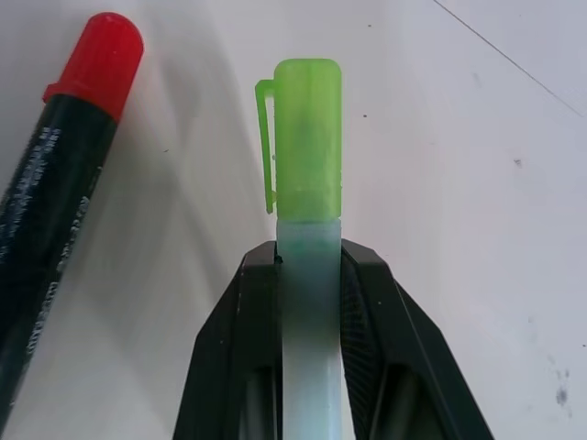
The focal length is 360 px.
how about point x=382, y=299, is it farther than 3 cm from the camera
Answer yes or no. yes
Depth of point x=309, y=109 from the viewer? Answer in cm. about 8.3 cm
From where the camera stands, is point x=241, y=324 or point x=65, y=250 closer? point x=241, y=324
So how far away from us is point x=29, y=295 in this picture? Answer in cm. about 9.1 cm
